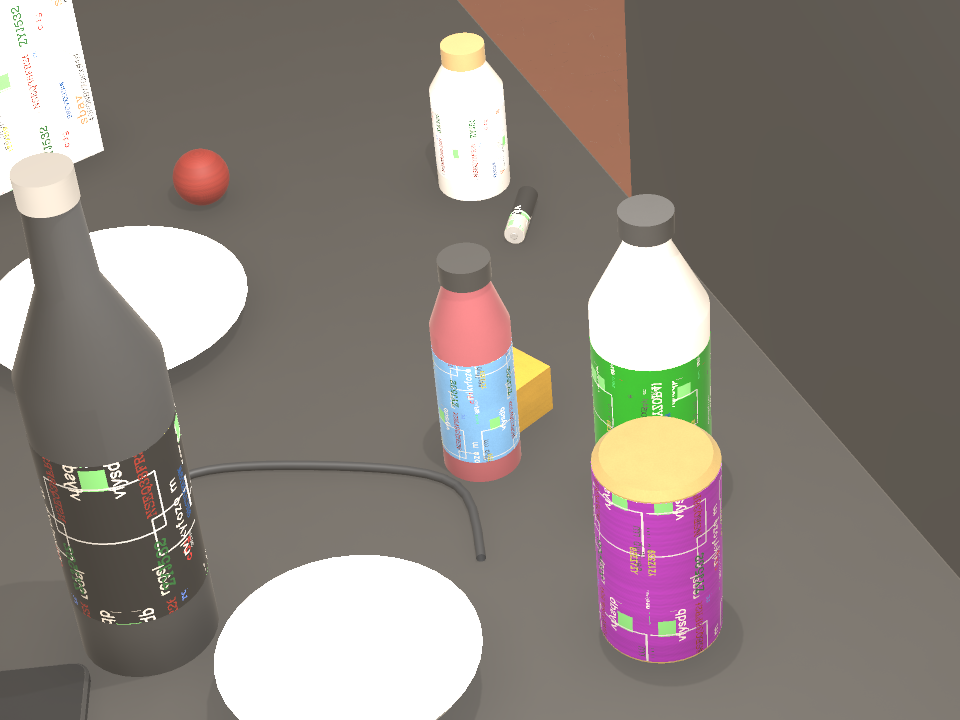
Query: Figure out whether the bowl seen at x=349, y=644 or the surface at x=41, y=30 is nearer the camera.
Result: bowl seen at x=349, y=644
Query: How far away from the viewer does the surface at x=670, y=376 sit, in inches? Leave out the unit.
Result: 45.0
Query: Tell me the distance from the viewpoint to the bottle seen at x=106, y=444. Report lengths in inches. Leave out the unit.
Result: 41.6
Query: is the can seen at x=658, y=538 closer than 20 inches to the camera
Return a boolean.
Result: false
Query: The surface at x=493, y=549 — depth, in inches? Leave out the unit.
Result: 47.8
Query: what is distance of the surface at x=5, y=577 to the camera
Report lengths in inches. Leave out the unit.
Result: 48.3
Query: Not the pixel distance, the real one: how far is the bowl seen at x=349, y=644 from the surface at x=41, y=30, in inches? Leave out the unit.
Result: 22.3
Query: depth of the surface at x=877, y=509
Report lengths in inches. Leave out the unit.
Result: 47.9
